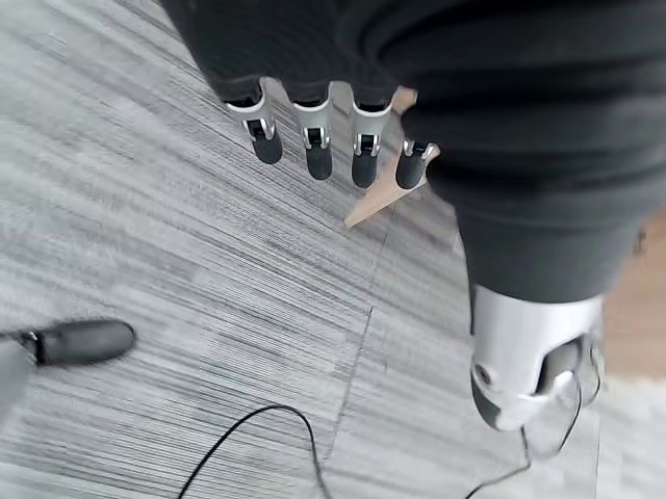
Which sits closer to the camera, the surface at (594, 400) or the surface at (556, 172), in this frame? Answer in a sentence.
That would be the surface at (556, 172).
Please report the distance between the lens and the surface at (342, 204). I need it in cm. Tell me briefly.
Around 72.4 centimetres.
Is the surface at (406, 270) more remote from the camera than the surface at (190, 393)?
yes
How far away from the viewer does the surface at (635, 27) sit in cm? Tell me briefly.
Close to 3.9 centimetres.
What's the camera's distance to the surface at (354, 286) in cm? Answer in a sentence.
It's about 70.3 centimetres away.
